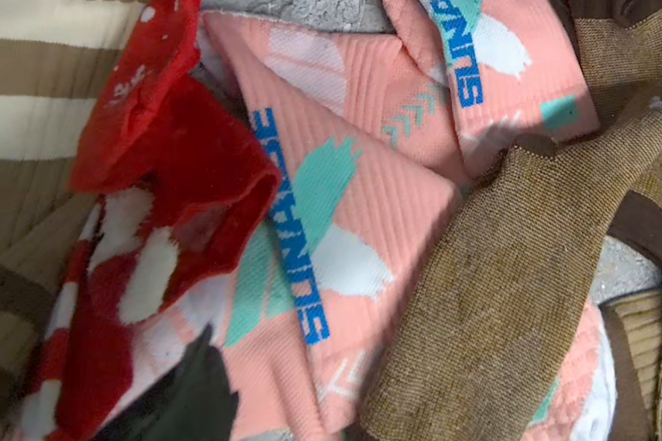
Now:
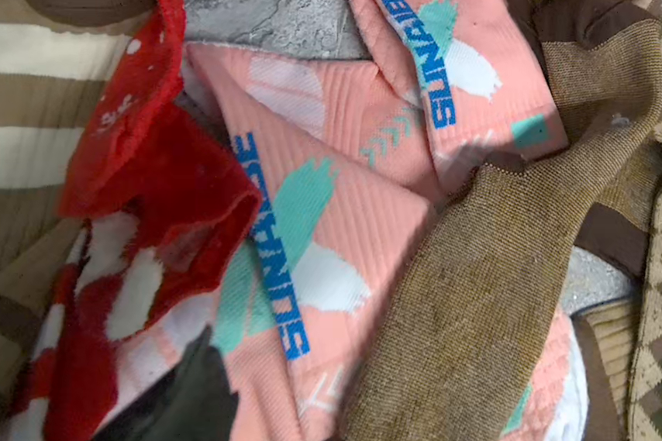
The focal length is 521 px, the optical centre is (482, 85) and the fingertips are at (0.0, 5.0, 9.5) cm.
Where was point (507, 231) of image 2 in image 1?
[536, 217]
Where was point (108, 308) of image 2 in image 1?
[122, 289]
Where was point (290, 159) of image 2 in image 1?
[310, 136]
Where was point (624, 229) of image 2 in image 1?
[657, 218]
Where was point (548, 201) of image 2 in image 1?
[580, 187]
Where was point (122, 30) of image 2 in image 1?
out of view
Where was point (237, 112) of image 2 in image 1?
[256, 86]
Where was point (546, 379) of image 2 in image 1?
[575, 372]
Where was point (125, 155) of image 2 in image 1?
[139, 128]
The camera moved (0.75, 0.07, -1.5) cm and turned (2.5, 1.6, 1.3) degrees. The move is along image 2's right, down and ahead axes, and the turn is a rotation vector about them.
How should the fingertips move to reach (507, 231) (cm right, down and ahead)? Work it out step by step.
In image 1: (536, 217)
Lens distortion: small
Without the rotation = (536, 217) rotated by (-2.5, -1.6, -1.3) degrees = (525, 240)
Disparity in x = 525 - 507 = 18 px
Pixels from centre = 525 - 482 = 43 px
Depth = (focal length * move right - pixels from centre * move ahead) / disparity = (521 * 0.75 - 43 * (-1.5)) / 18 = (390.75 - (-64.5)) / 18 = 455.25 / 18 = 25.3 cm
Right of the camera: about 1.2 cm
Down from the camera: about 6.7 cm
Offset = (right, down, depth) - fingertips = (1.2, 6.7, 25.3) - (0.0, 5.0, 9.5) = (1.2, 1.7, 15.8) cm
Between the fingers? no
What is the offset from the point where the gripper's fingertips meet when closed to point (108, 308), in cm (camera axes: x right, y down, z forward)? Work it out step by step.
In image 1: (122, 289)
Lens distortion: small, but non-square pixels can throw off triangulation
Depth: about 17.7 cm
Right of the camera: about -12.7 cm
Down from the camera: about 7.1 cm
Offset = (right, down, depth) - fingertips = (-12.7, 7.1, 17.7) - (0.0, 5.0, 9.5) = (-12.7, 2.1, 8.2) cm
Between the fingers? no
